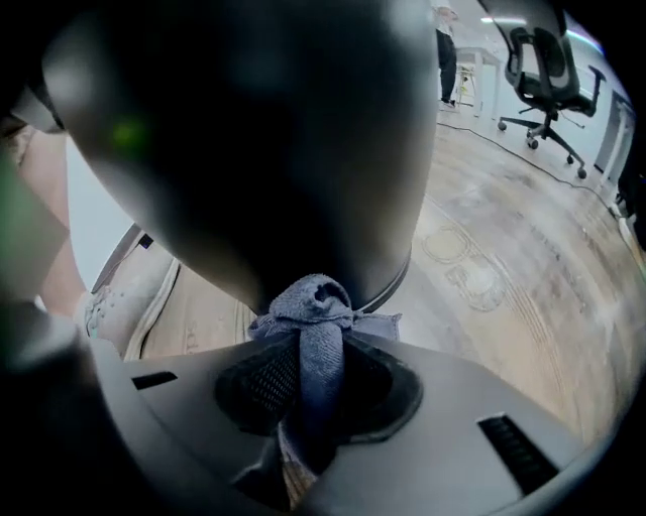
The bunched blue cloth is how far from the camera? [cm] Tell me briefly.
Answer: About 8.8 cm from the camera.
